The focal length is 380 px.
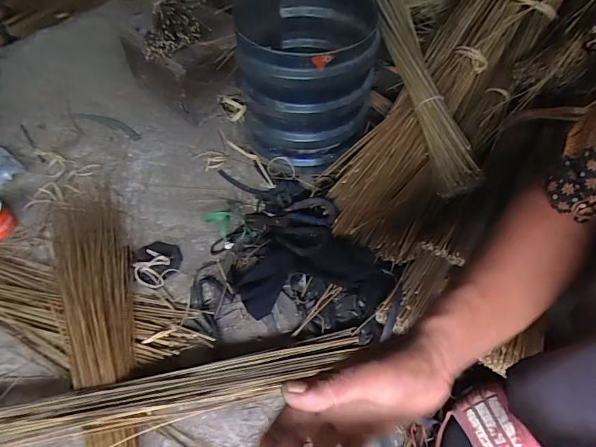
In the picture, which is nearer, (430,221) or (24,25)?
(430,221)

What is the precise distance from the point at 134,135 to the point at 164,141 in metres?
0.070

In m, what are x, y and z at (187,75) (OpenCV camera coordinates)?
(-0.231, -0.310, 0.797)

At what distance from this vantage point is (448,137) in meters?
0.610

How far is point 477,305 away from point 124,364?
50.1 cm

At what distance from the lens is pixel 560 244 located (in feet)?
1.108

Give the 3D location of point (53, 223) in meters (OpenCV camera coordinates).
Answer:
(-0.479, 0.001, 0.747)

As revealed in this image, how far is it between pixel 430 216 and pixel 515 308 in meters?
0.312

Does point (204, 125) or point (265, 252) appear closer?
point (265, 252)

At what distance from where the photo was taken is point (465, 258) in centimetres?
56.4

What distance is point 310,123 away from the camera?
67.6 cm

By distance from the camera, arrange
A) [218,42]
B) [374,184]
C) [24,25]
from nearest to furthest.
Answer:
[374,184]
[218,42]
[24,25]

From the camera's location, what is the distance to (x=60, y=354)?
0.595 meters

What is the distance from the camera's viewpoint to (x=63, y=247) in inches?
27.71

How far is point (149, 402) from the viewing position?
52.0cm

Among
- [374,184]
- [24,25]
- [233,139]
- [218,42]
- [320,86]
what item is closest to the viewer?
[320,86]

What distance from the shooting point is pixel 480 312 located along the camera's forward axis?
12.47 inches

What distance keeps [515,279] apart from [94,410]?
53.6 centimetres

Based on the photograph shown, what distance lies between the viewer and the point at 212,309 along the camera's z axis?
2.133 feet

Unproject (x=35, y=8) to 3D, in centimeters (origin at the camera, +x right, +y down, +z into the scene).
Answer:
(-83.3, -68.1, 120.5)

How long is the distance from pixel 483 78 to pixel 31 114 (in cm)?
102.2

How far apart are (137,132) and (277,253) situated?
47.8 centimetres

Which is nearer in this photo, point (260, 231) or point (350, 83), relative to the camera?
point (350, 83)
